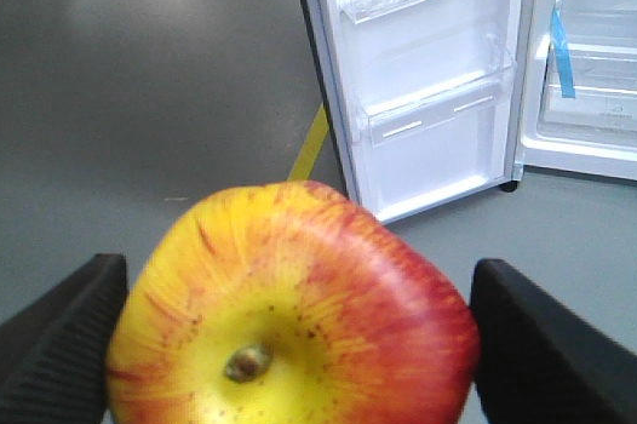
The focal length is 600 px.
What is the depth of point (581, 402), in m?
0.075
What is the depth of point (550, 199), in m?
1.398
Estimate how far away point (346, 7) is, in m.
0.874
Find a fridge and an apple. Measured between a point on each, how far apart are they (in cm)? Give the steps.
Fridge: at (499, 23), depth ≈ 102.2 cm
Apple: at (286, 332), depth ≈ 10.2 cm
Gap in the image plane ≈ 41.9 cm
Depth gap = 102.2 - 10.2 = 92.0 cm
Total distance = √(gap in the image plane² + depth gap²) = √(41.9² + 92.0²) = 101.1 cm
